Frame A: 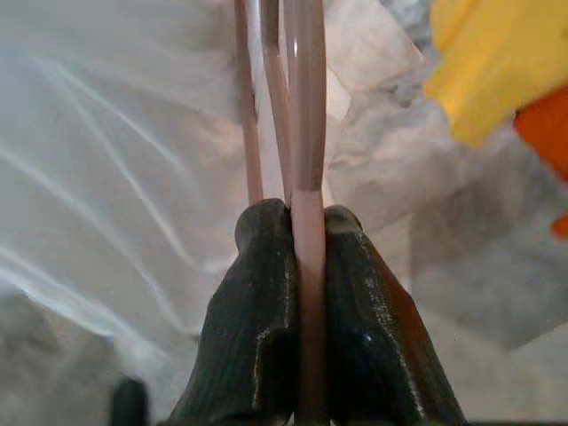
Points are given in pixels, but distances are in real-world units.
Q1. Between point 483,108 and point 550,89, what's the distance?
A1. 9.9cm

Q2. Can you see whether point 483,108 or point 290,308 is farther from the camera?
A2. Point 483,108

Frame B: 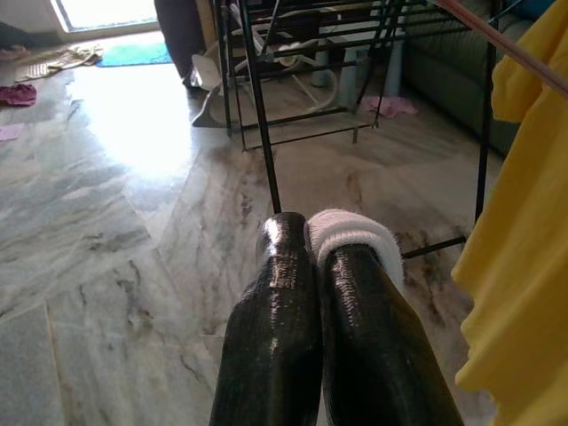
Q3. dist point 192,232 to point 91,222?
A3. 33.6cm

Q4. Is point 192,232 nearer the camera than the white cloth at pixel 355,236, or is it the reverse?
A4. The white cloth at pixel 355,236

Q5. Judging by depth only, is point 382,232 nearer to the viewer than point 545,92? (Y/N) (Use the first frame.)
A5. N

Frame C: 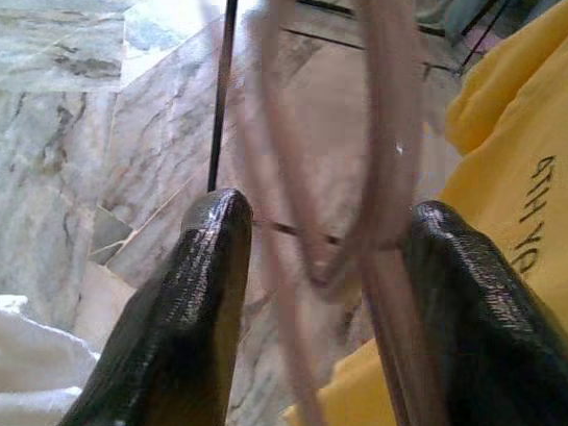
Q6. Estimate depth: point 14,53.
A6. 107.1cm

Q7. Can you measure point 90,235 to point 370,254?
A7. 87.8cm

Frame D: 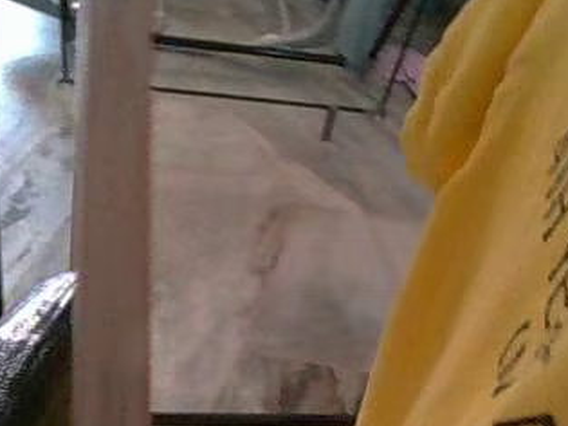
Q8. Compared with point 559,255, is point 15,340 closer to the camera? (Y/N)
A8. Y

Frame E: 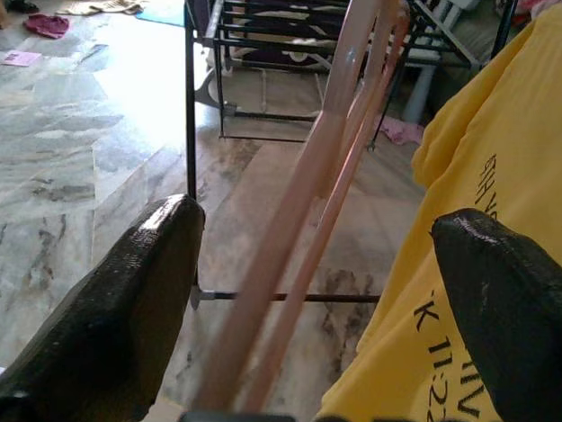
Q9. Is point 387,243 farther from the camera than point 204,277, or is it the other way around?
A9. Point 387,243

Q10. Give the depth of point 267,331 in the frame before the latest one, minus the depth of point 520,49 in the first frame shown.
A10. 49.4cm

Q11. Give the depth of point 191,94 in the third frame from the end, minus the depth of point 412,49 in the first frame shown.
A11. 21.1cm

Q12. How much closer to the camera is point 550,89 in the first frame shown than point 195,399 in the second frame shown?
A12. 23.5cm

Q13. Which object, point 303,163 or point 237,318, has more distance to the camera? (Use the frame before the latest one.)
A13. Point 303,163

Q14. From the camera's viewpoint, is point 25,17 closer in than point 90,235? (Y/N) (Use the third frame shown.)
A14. N

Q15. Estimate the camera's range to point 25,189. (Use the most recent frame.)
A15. 105.3cm

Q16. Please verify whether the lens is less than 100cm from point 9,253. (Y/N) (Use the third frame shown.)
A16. Y

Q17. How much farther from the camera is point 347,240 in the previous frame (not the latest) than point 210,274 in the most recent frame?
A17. 22.6cm

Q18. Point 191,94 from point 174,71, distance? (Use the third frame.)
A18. 9.4cm

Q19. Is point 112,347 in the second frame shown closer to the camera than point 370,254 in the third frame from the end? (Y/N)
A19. N

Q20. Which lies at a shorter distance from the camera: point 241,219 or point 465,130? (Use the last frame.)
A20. Point 465,130

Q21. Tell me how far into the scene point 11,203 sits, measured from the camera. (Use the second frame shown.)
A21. 119.9cm

